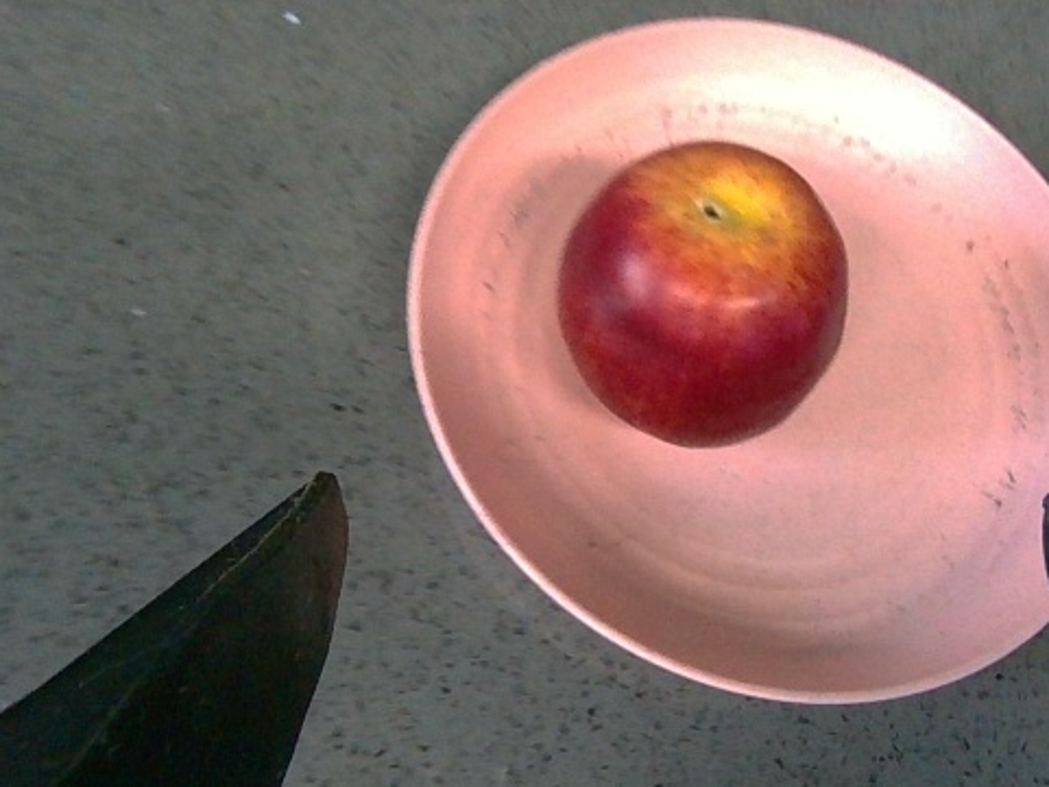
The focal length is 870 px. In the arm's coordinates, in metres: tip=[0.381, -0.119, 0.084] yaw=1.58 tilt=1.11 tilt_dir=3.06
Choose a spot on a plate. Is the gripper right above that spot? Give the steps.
Plate: at (849, 557)
Going straight down, the gripper lands at: (520, 720)
Gap right in the picture ≈ 0.092 m
Gap up in the picture ≈ 0.047 m
Picture right, in the arm's axes = (cos(yaw), sin(yaw)) = (cos(1.58), sin(1.58)) = (-0.009, 1.000)
Picture up, in the arm's axes = (-sin(yaw), cos(yaw)) = (-1.000, -0.009)
Move = gap right · picture right + gap up · picture up = 0.092 · (-0.009, 1.000) + 0.047 · (-1.000, -0.009) = (-0.048, 0.092) m
New position = tip + move = (0.381, -0.119) + (-0.048, 0.092) = (0.333, -0.027) m
Distance to move = √((-0.048)² + 0.092²) = 0.104 m
Lined up (within 0.02 m)? 0.104 ≥ 0.02, so no
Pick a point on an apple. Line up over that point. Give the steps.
Apple: at (703, 262)
Going straight down, the gripper lands at: (520, 720)
Gap right in the picture ≈ 0.027 m
Gap up in the picture ≈ 0.090 m
Picture right, in the arm's axes = (cos(yaw), sin(yaw)) = (cos(1.58), sin(1.58)) = (-0.009, 1.000)
Picture up, in the arm's axes = (-sin(yaw), cos(yaw)) = (-1.000, -0.009)
Move = gap right · picture right + gap up · picture up = 0.027 · (-0.009, 1.000) + 0.090 · (-1.000, -0.009) = (-0.090, 0.026) m
New position = tip + move = (0.381, -0.119) + (-0.090, 0.026) = (0.291, -0.093) m
Distance to move = √((-0.090)² + 0.026²) = 0.094 m
Lined up before moving (within 0.02 m)? 0.094 ≥ 0.02, so no
